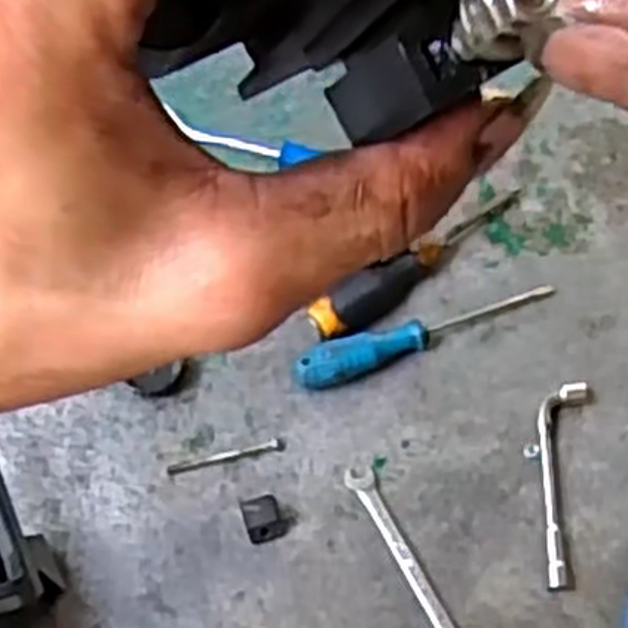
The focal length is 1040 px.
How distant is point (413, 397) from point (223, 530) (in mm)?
158

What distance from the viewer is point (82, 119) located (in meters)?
0.16

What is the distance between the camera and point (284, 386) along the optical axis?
72.6 cm

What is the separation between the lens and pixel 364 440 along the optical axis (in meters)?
0.70

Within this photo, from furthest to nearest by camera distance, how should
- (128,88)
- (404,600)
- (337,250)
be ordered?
1. (404,600)
2. (337,250)
3. (128,88)

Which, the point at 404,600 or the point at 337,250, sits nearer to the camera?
the point at 337,250

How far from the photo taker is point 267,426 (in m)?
0.71

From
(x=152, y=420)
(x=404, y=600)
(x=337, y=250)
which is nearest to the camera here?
(x=337, y=250)

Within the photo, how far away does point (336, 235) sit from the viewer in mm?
183

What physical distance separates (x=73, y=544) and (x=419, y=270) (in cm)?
29.7

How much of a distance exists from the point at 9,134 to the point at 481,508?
22.43 inches

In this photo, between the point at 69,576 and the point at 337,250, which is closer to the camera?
the point at 337,250

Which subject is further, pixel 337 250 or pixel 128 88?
pixel 337 250

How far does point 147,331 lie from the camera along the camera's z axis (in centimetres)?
18.2

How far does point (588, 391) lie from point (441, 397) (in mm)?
101

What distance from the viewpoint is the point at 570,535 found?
2.203 ft

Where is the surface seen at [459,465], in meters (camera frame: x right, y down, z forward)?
(0.098, 0.103, 0.696)

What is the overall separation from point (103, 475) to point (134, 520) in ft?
0.12

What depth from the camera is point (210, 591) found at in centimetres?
66.3

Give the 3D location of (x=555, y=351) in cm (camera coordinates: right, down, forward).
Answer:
(17.2, 2.6, 73.2)

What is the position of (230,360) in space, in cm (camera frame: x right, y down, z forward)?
(-5.7, 3.3, 73.4)

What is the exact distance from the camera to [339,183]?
18.2cm

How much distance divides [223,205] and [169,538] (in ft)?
1.77
